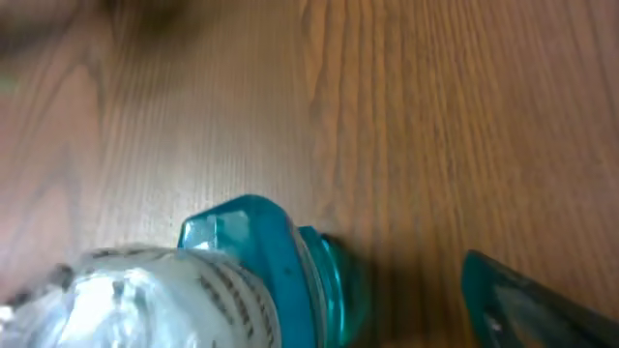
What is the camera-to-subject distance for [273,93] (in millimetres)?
247

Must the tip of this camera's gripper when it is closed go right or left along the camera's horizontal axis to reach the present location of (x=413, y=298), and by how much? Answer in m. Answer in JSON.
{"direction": "right", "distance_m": 0.065}

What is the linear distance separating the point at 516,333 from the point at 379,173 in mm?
137

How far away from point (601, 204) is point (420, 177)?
103mm

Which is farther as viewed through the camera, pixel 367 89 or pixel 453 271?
pixel 367 89

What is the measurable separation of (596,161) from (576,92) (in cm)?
4.8

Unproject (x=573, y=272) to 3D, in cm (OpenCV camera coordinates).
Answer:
(15.2, 5.7, 17.8)

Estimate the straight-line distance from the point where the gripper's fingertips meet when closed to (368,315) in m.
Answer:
0.12

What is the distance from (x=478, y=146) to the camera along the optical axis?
0.21 metres

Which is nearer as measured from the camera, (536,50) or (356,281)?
(356,281)

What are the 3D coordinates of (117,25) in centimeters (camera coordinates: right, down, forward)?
(-18.3, -14.2, 30.0)

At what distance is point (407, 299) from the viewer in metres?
0.19

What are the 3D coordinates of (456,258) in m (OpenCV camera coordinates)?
(0.091, 0.053, 0.191)

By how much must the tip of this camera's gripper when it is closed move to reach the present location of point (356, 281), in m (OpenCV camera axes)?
(0.031, 0.034, 0.103)

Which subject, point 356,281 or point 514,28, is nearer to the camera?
point 356,281

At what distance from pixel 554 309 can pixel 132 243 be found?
0.25 m

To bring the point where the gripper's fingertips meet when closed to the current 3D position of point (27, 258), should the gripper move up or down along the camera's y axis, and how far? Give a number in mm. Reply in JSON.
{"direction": "down", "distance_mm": 33}

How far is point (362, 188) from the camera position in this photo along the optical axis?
21.3 centimetres

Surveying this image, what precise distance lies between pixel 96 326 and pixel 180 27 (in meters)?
0.28

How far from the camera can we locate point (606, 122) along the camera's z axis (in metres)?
0.20

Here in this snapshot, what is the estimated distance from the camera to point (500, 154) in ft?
0.67

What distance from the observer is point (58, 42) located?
1.013 ft

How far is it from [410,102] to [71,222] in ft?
0.91

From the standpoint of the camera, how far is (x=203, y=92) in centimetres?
26.0

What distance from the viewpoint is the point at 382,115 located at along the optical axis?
22.5 cm
